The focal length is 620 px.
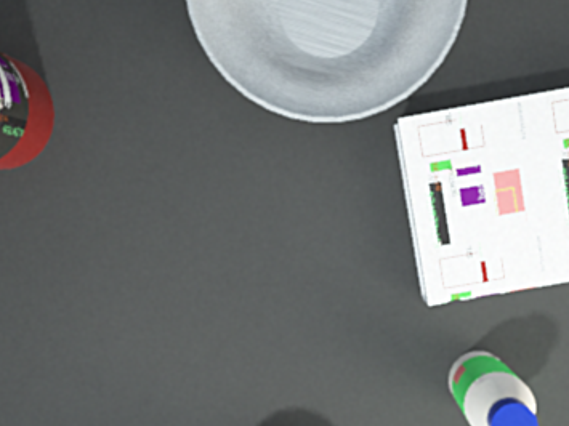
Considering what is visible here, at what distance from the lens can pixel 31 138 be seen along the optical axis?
0.486m

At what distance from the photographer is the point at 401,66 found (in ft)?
1.520

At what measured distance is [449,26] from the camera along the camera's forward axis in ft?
1.423

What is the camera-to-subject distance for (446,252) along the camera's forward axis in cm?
45.2

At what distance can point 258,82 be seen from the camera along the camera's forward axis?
465 mm

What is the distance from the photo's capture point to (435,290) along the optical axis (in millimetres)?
453

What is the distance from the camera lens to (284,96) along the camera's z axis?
1.525ft

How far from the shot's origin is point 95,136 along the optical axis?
0.509m

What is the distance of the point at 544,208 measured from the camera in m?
0.445
